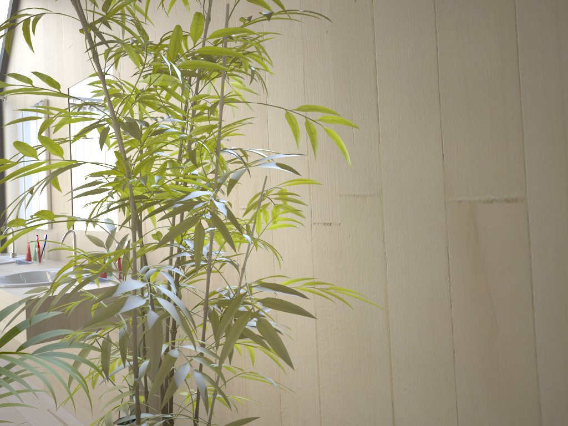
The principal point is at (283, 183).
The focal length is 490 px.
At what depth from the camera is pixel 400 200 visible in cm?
125

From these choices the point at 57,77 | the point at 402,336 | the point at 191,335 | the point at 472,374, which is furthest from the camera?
the point at 57,77

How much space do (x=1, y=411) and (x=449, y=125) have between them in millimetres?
2892

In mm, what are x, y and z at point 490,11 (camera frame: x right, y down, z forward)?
(450, -375, 1068)

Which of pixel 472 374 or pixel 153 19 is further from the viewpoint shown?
pixel 153 19

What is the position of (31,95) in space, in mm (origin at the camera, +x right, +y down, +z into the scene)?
(-1822, -639, 3548)

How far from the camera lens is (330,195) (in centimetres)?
142

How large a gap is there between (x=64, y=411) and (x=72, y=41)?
2.11m

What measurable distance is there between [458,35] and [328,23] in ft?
1.38

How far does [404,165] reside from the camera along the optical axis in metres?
1.23

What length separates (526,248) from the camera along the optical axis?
102 cm

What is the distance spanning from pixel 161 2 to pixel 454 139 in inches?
31.0

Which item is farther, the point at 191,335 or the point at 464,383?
the point at 464,383

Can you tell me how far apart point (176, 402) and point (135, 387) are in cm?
127

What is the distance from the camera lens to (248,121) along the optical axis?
1.70 meters

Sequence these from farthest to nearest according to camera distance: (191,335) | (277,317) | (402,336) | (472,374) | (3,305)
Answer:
(3,305) > (277,317) > (402,336) > (472,374) > (191,335)

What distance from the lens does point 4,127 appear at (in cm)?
413

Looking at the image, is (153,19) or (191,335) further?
(153,19)

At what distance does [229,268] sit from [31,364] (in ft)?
7.19

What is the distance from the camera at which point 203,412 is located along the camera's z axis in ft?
6.34

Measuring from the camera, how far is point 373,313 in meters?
1.31

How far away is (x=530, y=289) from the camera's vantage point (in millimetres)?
1016

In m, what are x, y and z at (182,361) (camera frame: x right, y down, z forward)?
(-0.42, 0.74, 2.05)
